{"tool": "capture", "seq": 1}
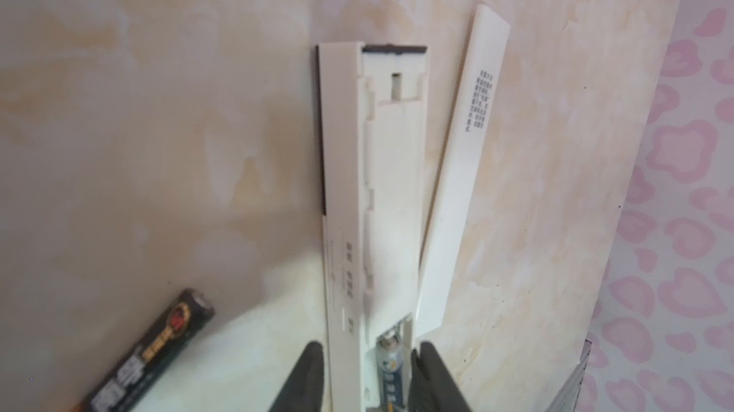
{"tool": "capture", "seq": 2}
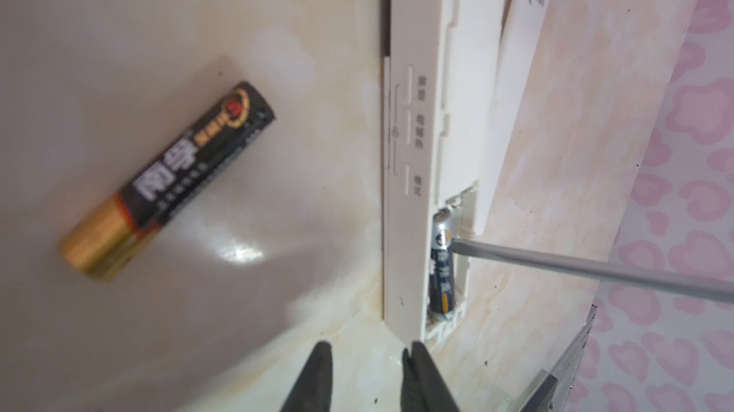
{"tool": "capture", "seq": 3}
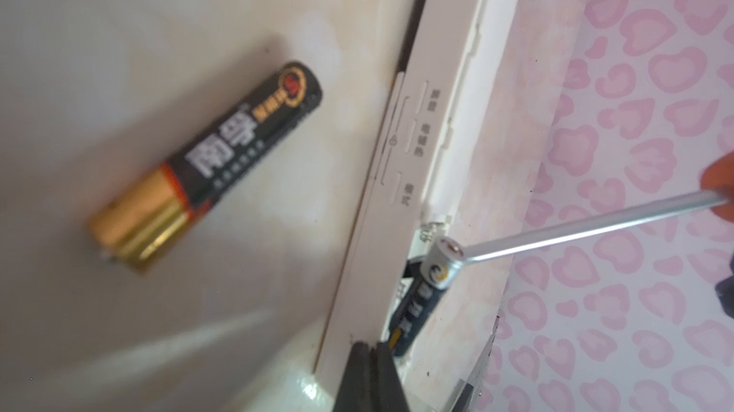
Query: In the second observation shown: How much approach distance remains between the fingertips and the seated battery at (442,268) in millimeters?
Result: 31mm.
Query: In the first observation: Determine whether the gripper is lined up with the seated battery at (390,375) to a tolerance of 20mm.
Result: No.
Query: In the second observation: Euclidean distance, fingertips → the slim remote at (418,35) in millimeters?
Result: 86mm from the fingertips.
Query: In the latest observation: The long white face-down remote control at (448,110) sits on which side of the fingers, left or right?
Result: Right!
